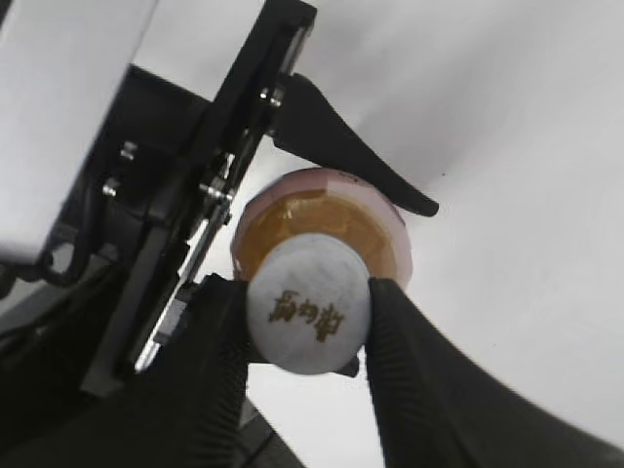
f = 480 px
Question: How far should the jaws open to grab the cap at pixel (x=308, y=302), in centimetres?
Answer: Just about 2.8 cm.

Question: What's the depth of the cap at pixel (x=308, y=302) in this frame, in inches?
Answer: Maybe 4.3 in.

